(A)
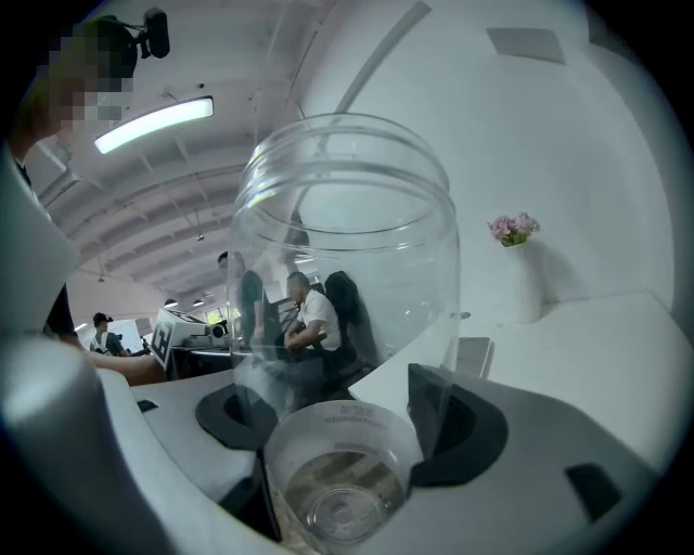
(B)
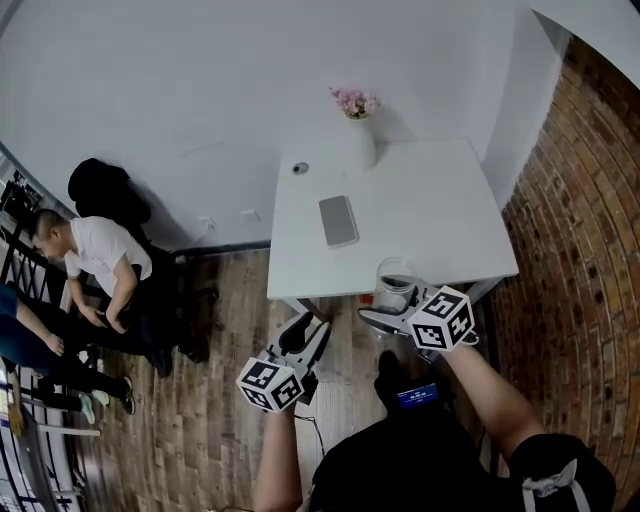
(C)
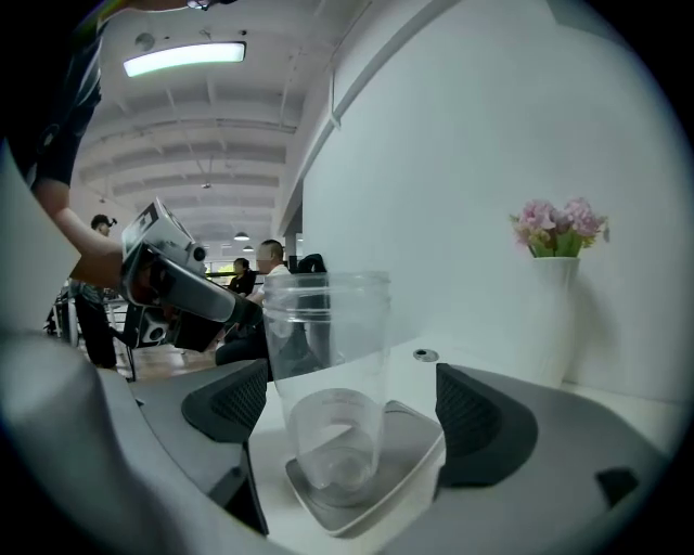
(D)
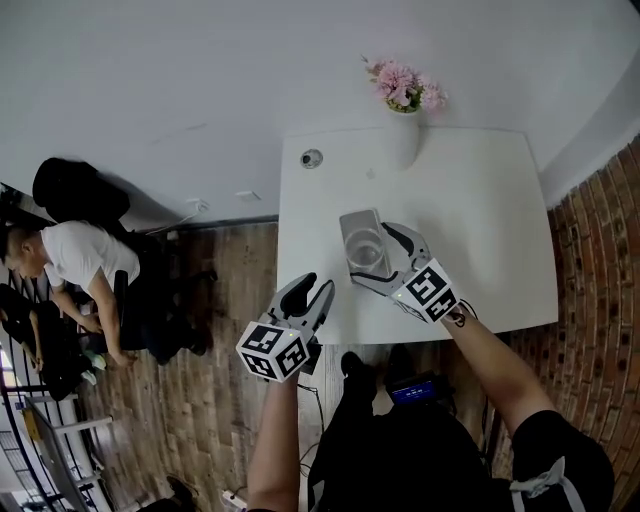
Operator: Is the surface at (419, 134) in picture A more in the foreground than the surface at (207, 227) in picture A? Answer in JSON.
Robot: {"value": true}
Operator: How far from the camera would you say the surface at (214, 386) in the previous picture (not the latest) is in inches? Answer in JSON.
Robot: {"value_in": 1.8}
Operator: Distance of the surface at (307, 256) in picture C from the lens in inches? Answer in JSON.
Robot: {"value_in": 51.0}
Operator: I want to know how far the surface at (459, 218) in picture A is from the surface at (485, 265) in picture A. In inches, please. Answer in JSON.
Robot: {"value_in": 8.2}
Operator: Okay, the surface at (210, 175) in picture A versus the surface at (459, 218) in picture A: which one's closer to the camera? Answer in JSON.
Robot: {"value": "surface at (459, 218) in picture A"}
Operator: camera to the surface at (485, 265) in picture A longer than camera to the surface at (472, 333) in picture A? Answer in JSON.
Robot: {"value": true}
